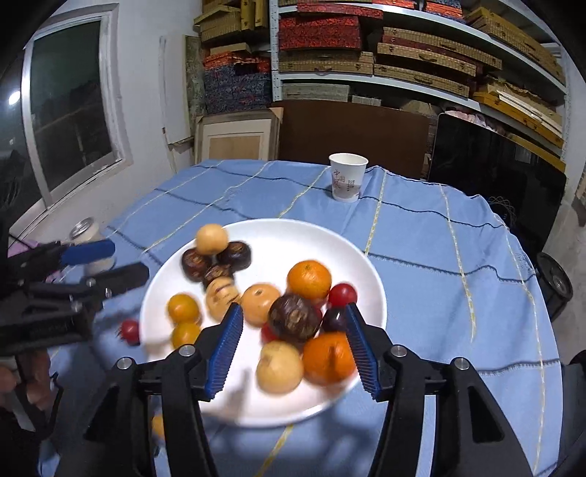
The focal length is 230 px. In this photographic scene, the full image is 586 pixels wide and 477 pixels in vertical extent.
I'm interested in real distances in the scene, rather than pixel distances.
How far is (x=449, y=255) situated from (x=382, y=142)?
96.1 cm

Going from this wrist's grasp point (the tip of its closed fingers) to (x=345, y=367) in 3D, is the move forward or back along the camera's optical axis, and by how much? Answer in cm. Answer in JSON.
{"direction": "forward", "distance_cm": 1.9}

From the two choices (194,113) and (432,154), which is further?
(194,113)

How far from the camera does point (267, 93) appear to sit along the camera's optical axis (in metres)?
1.168

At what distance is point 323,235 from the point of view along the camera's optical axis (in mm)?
290

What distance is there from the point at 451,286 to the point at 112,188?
4.990 feet

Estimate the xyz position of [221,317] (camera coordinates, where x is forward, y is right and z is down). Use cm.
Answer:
(20.7, -7.1, 6.6)

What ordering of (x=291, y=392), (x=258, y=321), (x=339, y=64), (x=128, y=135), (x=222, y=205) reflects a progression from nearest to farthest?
(x=291, y=392) < (x=258, y=321) < (x=222, y=205) < (x=339, y=64) < (x=128, y=135)

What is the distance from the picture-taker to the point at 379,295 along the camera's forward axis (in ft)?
0.686

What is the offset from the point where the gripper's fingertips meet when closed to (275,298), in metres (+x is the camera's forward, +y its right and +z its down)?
(0.081, -0.019, 0.009)

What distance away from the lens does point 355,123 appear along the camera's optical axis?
40.83 inches

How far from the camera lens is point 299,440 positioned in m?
0.137

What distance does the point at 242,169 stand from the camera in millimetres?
571

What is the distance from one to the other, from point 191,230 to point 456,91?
1.317 meters

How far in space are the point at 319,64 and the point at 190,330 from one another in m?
1.303

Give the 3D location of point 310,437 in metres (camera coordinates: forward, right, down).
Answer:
(0.139, 0.013, 0.155)

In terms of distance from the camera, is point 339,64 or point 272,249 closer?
point 272,249

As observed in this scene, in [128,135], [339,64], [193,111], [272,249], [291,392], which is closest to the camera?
[291,392]

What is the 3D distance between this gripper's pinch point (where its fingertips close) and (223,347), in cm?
5.4

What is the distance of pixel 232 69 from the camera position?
1121 millimetres

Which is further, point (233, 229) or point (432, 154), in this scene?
point (432, 154)

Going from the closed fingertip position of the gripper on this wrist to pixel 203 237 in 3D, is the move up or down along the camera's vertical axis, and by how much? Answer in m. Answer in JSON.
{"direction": "up", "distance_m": 0.051}

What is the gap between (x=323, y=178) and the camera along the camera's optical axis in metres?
0.507

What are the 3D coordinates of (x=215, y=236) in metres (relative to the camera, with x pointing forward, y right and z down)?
(0.248, -0.091, -0.016)

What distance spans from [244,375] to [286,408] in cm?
5.4

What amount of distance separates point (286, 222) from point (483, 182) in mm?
1165

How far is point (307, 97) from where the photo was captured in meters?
1.085
